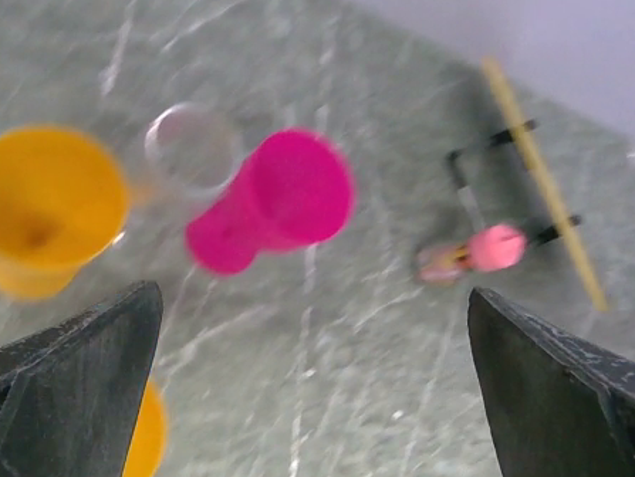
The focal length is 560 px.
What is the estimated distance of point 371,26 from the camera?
68.8 centimetres

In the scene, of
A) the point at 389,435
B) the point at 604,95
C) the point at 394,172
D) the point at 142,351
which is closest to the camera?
the point at 142,351

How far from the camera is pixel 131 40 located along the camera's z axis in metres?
0.53

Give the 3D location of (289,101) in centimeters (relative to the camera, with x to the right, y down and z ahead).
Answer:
(-3.1, -14.9, 60.0)

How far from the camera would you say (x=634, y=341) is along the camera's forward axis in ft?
2.67

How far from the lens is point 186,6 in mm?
563

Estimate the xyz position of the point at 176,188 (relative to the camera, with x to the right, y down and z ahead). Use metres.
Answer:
(-0.084, -0.030, 0.331)

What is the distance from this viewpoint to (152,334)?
14.8 cm

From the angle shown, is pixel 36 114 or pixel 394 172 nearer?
pixel 36 114

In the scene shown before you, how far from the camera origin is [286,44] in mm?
615

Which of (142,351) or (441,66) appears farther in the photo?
(441,66)

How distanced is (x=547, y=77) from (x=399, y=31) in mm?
239

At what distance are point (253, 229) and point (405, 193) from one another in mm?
306

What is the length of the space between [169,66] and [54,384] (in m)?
0.50

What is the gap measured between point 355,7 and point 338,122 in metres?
0.17

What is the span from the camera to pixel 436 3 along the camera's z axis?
667mm

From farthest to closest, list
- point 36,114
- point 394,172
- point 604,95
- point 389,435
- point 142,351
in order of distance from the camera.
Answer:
point 604,95 > point 394,172 > point 389,435 > point 36,114 > point 142,351

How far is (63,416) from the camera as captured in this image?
0.318 ft

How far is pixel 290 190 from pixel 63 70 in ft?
0.77

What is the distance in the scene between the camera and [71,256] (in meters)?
0.34

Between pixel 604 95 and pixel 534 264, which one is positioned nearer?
pixel 534 264

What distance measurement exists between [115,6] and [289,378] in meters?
0.39

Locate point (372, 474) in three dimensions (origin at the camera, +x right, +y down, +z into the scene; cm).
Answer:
(5.4, 23.2, 54.9)
